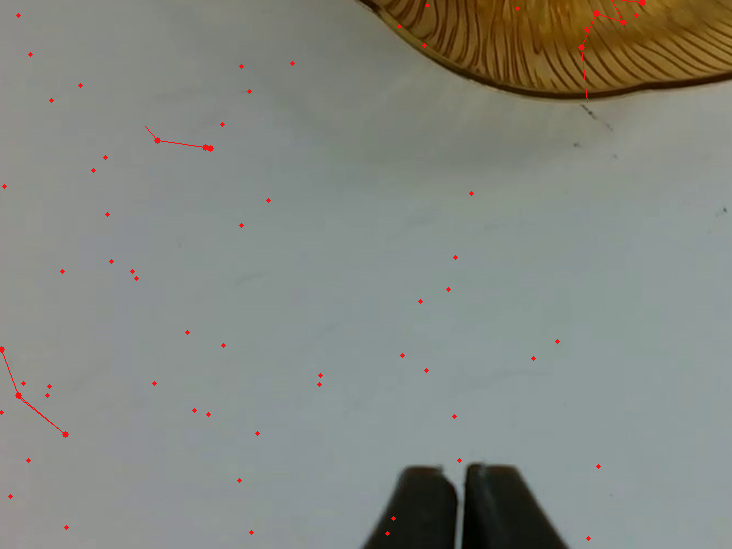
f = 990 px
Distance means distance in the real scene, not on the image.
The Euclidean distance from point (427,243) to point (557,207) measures 49 millimeters.
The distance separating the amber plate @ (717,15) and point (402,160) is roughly 122 millimeters.
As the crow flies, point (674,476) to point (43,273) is 240 millimeters.
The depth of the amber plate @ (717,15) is 345 millimeters.
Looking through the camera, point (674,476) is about 349 millimeters away.
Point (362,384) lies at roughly 361 millimeters from the camera.
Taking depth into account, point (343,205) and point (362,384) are 66 millimeters apart.
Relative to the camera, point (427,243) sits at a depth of 363 millimeters.
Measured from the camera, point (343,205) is 366 millimeters away.
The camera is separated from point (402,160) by 365 millimeters.
